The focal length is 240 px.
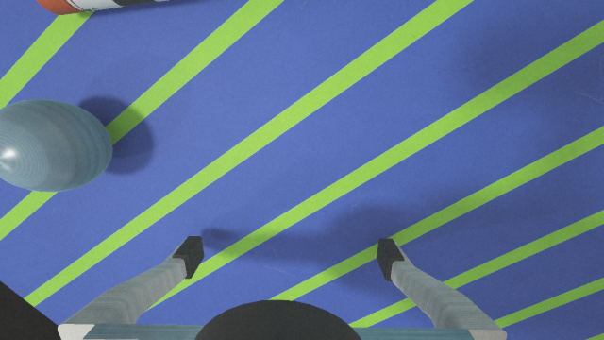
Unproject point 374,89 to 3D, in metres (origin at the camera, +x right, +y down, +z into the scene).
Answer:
(0.033, -0.037, 0.110)

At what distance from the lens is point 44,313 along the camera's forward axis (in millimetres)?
166

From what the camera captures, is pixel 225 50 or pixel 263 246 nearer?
pixel 225 50

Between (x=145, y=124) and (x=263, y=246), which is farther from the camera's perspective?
(x=263, y=246)

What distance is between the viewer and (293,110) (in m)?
0.115

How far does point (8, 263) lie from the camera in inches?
6.03

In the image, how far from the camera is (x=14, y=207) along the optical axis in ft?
0.456

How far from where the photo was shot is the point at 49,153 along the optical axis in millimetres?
90

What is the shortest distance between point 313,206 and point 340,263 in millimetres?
41

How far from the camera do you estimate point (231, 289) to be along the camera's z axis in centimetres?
15.2

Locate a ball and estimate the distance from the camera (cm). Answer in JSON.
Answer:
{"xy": [51, 145], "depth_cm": 9.0}

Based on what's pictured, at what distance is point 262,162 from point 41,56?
0.114 meters

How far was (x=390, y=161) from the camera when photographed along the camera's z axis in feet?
0.396

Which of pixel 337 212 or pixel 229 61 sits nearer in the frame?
pixel 229 61

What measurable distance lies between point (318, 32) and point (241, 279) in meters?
0.143

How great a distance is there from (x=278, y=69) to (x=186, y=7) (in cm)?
4.6

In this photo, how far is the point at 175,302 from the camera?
15.8 cm

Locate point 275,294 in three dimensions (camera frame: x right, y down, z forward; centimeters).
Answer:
(-1.7, 7.9, 15.2)
